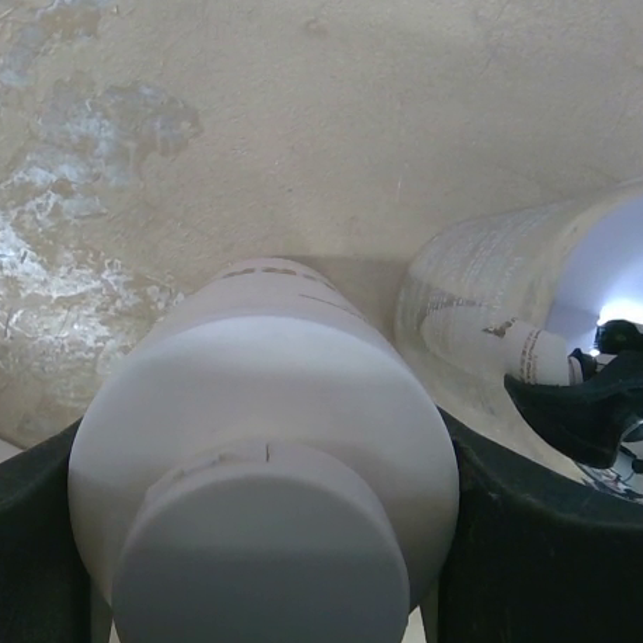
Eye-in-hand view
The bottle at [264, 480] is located 80mm from the end effector's fingertips.
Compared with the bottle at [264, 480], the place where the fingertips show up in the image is higher.
